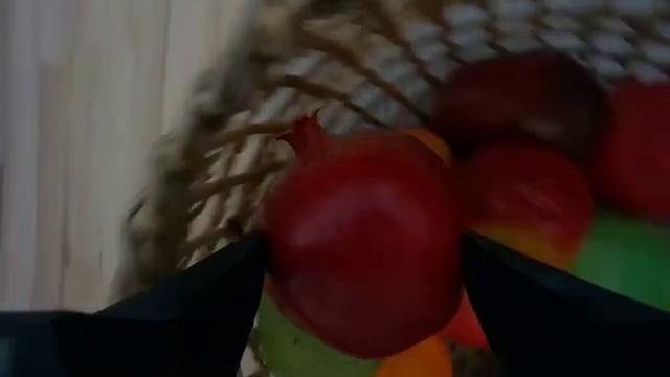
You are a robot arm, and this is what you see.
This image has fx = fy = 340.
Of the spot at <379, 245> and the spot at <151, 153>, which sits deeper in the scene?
The more distant is the spot at <151, 153>.

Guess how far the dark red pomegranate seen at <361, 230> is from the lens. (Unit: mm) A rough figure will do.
It's about 99 mm away.

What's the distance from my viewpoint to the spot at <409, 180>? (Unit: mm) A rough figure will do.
Depth: 104 mm.

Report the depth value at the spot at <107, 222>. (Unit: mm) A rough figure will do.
It's roughly 257 mm from the lens.

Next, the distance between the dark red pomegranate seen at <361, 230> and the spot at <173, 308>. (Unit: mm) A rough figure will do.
About 54 mm.

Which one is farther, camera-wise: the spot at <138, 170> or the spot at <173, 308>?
The spot at <138, 170> is the more distant one.

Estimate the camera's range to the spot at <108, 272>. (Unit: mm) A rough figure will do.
About 261 mm from the camera.

